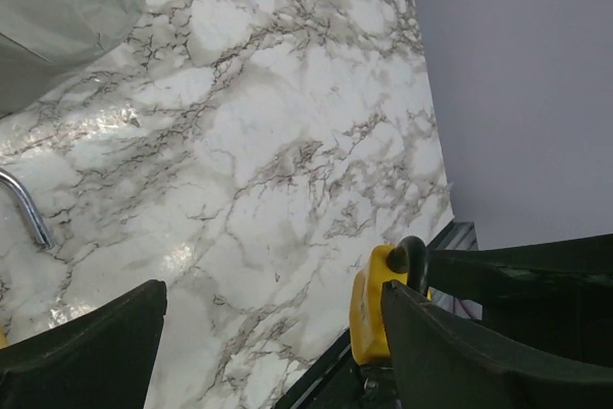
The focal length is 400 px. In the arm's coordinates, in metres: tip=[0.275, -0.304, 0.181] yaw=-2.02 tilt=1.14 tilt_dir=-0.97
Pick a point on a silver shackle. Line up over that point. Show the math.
Silver shackle: pixel (16, 193)
Where the gripper would land: (96, 273)
Gap right in the picture ≈ -0.047 m
Gap up in the picture ≈ 0.047 m
Picture right, in the arm's axes = (cos(yaw), sin(yaw)) = (cos(-2.02), sin(-2.02)) = (-0.434, -0.901)
Picture up, in the arm's axes = (-sin(yaw), cos(yaw)) = (0.901, -0.434)
Move = gap right × picture right + gap up × picture up = -0.047 × (-0.434, -0.901) + 0.047 × (0.901, -0.434) = (0.063, 0.022) m
Target = tip + move = (0.275, -0.304) + (0.063, 0.022) = (0.338, -0.282) m
Length of the move = √(0.063² + 0.022²) = 0.067 m
Already lined up (within 0.02 m)? 0.067 ≥ 0.02, so no
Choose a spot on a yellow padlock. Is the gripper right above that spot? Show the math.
Yellow padlock: pixel (373, 308)
Where the gripper would land: (96, 273)
Gap right in the picture ≈ 0.039 m
Gap up in the picture ≈ -0.010 m
Picture right, in the arm's axes = (cos(yaw), sin(yaw)) = (cos(-2.02), sin(-2.02)) = (-0.434, -0.901)
Picture up, in the arm's axes = (-sin(yaw), cos(yaw)) = (0.901, -0.434)
Move = gap right × picture right + gap up × picture up = 0.039 × (-0.434, -0.901) + (-0.010) × (0.901, -0.434) = (-0.026, -0.031) m
Target = tip + move = (0.275, -0.304) + (-0.026, -0.031) = (0.249, -0.335) m
Length of the move = √((-0.026)² + (-0.031)²) = 0.040 m
Lined up (within 0.02 m)? 0.040 ≥ 0.02, so no
